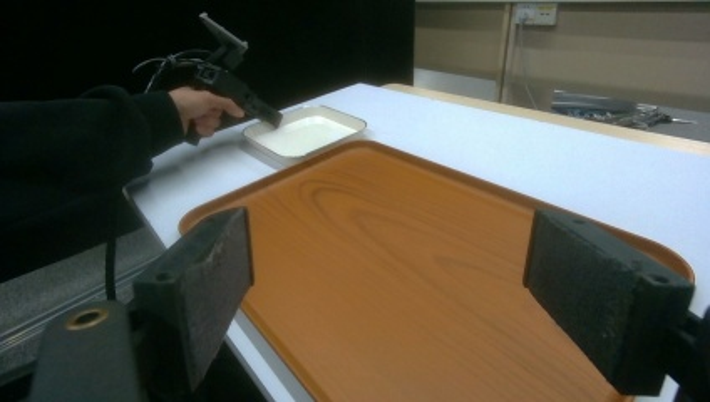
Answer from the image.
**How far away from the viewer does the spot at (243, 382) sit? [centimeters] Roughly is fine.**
Depth: 23 cm.

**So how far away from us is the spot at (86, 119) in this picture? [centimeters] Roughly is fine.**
That's 38 cm.

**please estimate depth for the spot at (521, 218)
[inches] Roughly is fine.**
It's 13 in away.

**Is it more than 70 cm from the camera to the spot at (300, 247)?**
nope

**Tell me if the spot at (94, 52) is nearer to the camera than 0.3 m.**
nope

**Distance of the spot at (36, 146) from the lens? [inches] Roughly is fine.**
Roughly 14 in.

